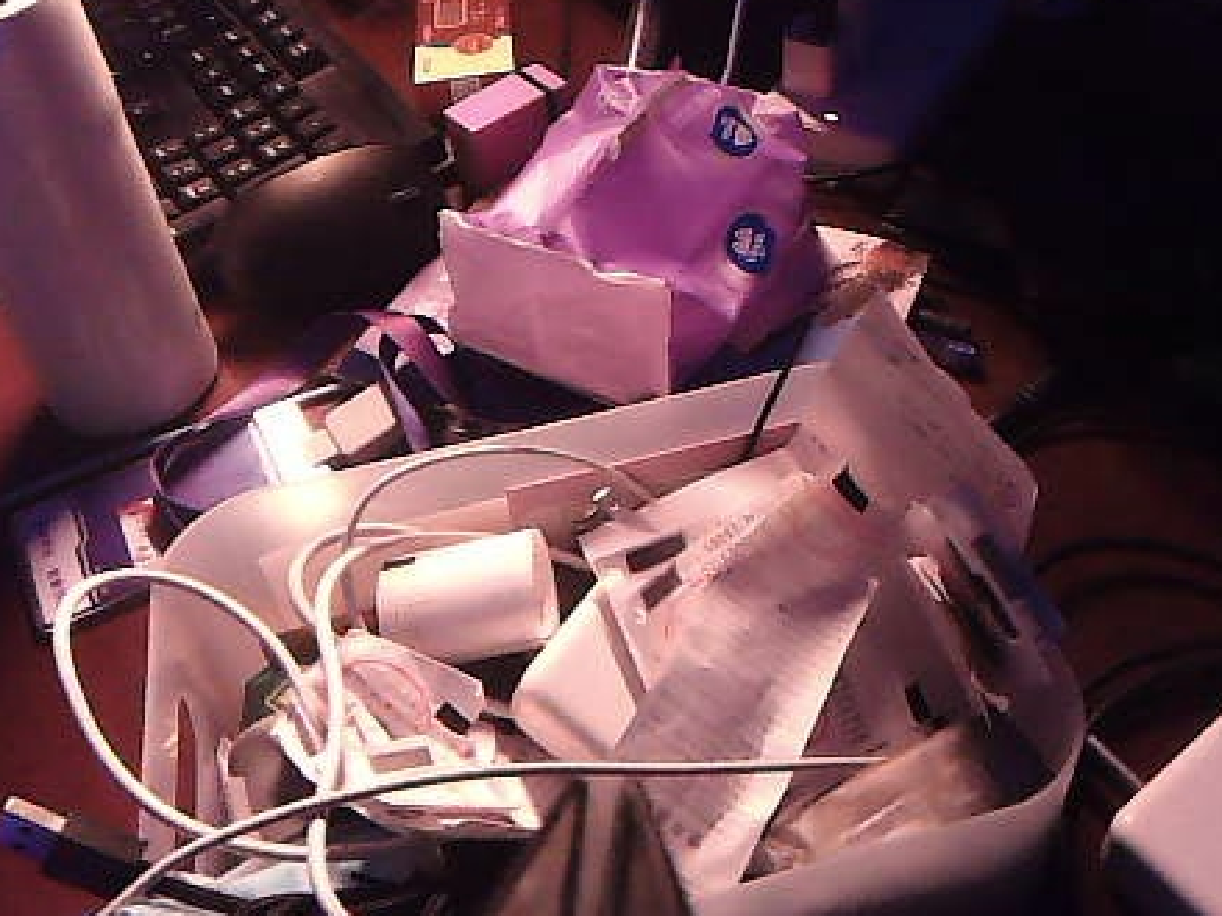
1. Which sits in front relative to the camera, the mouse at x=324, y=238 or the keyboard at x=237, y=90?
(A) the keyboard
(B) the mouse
B
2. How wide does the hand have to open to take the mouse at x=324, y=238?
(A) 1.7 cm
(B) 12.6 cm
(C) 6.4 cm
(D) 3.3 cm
C
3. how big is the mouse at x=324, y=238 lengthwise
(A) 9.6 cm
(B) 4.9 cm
A
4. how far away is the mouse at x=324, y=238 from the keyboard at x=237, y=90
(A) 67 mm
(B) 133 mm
B
